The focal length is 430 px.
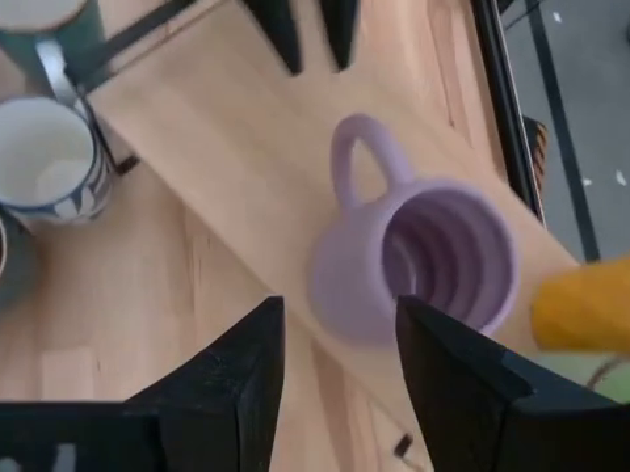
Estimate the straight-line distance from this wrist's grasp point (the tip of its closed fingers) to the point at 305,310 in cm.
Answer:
18.3

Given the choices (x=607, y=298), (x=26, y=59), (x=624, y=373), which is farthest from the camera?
(x=26, y=59)

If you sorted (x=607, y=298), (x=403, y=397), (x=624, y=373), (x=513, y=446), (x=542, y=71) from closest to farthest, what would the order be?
(x=513, y=446), (x=624, y=373), (x=607, y=298), (x=403, y=397), (x=542, y=71)

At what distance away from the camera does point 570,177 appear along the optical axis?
1.639 m

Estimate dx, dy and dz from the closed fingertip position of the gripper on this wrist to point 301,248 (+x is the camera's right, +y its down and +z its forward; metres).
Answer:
(-0.018, -0.011, 0.187)

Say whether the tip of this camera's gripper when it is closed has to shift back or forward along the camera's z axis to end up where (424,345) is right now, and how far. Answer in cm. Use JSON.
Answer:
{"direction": "back", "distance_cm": 2.2}

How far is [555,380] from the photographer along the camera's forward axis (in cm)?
6.5

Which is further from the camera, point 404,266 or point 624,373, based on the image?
point 404,266

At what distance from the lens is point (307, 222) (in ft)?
0.987

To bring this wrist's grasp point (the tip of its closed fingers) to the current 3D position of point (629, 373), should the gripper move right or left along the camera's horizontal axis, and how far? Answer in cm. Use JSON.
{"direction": "right", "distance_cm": 15.3}

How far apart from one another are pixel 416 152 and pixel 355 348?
156mm

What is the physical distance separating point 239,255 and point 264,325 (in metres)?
0.202

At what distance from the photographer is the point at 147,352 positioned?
1.273ft

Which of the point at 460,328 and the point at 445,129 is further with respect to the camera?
the point at 445,129

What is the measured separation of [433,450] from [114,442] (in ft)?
0.226

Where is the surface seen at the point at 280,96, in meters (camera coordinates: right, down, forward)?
(-0.026, -0.102, 0.312)

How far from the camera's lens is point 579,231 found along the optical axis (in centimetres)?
160.7

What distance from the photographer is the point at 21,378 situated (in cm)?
35.7

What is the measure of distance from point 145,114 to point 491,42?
0.461m

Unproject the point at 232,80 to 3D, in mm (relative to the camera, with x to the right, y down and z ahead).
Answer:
(-59, -111, 304)

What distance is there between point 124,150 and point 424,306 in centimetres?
39.8

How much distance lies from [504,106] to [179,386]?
1.858 feet

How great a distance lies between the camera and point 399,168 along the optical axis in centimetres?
21.8

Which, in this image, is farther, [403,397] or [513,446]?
[403,397]

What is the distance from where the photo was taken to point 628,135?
175.4 cm

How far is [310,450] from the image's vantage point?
410 mm

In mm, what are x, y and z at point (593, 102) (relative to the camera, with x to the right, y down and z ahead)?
(1129, -539, 1740)
